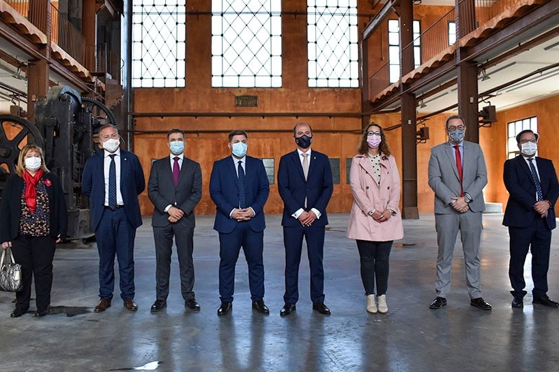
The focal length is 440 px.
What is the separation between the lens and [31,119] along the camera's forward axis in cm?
1076

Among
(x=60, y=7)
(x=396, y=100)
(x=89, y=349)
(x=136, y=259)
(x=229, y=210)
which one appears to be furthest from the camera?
(x=396, y=100)

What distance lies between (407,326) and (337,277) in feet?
6.88

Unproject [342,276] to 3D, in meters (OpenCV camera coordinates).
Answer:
(0.81, 1.16, 5.71)

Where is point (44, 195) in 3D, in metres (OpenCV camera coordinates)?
(-2.11, 0.08, 3.99)

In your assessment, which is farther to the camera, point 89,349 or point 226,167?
point 226,167

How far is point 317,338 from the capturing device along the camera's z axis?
3271 millimetres

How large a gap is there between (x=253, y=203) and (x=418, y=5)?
18.9 meters

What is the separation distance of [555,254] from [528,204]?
4018mm

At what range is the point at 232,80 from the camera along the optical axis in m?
19.3

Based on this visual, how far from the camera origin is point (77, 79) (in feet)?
45.2

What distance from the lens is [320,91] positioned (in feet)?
63.9

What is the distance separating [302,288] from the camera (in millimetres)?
4976

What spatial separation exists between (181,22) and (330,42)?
6.55m

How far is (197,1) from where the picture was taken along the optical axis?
63.1 feet

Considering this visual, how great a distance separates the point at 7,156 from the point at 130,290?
4241 millimetres

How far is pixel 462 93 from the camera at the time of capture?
472 inches

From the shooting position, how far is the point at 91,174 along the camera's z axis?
418 cm

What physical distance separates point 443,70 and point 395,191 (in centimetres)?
1049

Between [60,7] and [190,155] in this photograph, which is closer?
[60,7]

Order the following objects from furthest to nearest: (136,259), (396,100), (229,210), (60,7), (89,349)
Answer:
(396,100) → (60,7) → (136,259) → (229,210) → (89,349)

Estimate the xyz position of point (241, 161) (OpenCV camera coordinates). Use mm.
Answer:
(-351, -232, 4151)

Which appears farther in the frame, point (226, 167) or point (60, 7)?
point (60, 7)
